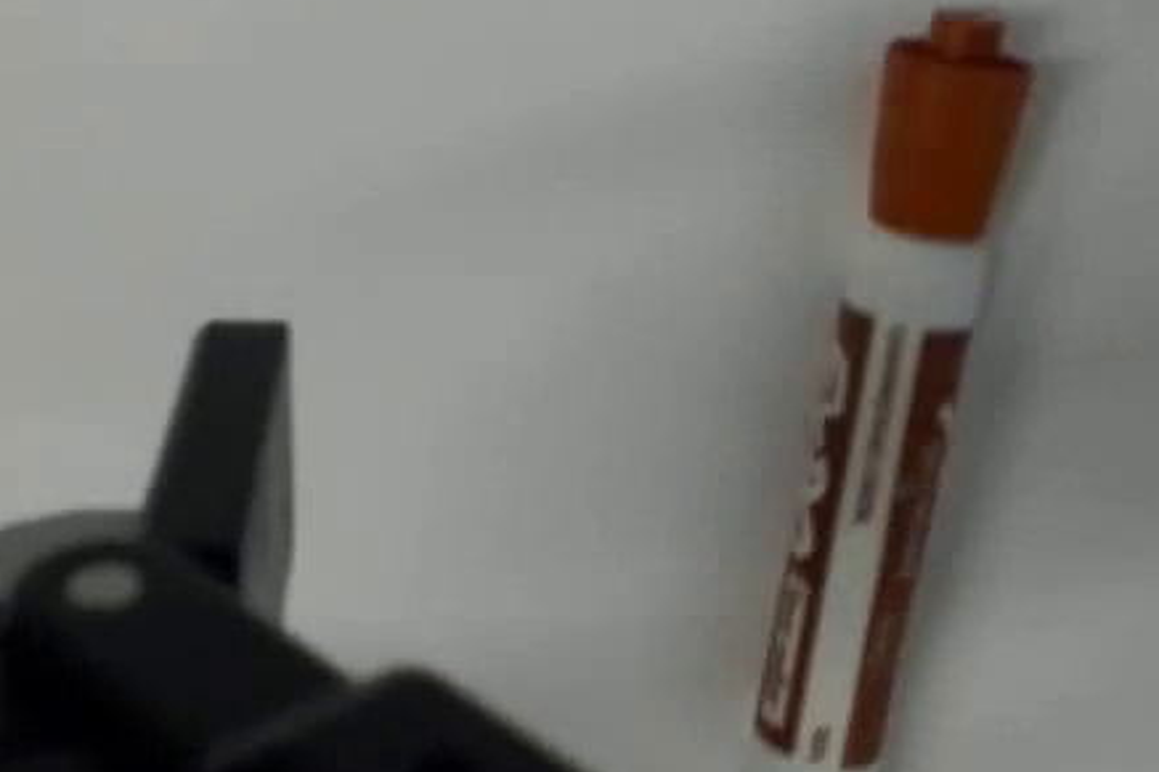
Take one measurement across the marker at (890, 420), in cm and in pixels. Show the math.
Actual size ≈ 1.8 cm
Edges: (817, 404), (950, 433)
Apparent size = sqrt((950 - 817)^2 + (433 - 404)^2) = 136 px
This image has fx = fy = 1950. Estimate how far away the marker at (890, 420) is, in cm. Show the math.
Distance from the camera = focal length * actual size / apparent size = 1950 * 1.8 / 136 = 25.8 cm
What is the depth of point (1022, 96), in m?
0.252
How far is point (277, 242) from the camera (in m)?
0.267
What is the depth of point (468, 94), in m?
0.261
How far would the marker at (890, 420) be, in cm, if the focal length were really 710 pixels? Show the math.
Distance from the camera = focal length * actual size / apparent size = 710 * 1.8 / 136 = 9.4 cm
